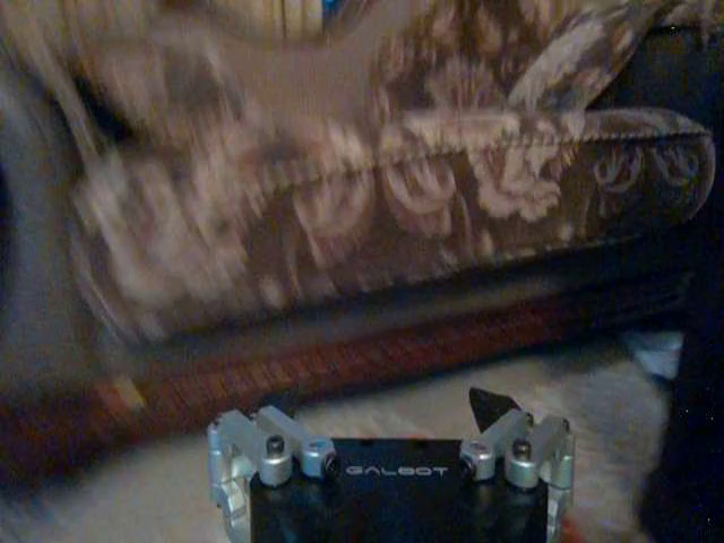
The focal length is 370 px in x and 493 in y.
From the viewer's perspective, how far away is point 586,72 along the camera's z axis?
1026mm

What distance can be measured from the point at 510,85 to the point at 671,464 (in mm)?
1092

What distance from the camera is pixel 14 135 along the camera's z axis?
54.1 centimetres

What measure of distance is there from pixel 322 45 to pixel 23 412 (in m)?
1.28

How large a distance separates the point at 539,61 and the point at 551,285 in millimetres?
665

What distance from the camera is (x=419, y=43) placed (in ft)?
4.22

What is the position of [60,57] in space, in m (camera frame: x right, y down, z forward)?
(-0.494, -0.263, 0.587)

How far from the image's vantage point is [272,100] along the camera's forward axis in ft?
4.45

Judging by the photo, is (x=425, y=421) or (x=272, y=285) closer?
(x=272, y=285)

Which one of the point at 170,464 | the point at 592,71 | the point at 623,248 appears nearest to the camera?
the point at 170,464

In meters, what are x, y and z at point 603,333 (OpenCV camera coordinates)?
(0.676, 0.124, 1.053)

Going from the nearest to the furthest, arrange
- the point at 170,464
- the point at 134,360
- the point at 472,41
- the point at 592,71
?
the point at 134,360 < the point at 170,464 < the point at 592,71 < the point at 472,41

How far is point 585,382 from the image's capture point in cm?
89.6

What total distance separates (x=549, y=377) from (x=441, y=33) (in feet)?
3.09

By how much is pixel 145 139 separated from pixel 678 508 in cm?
94.5

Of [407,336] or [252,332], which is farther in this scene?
[407,336]

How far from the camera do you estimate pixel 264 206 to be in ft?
1.94

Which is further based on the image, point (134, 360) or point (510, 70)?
point (510, 70)

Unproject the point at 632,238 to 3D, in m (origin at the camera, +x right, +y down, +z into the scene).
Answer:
(0.596, -0.064, 0.825)

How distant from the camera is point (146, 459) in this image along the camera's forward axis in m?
0.75

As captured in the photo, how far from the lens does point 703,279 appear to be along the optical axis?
49.8 cm

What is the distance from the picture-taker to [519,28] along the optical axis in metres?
1.39

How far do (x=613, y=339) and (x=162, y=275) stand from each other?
1120 mm
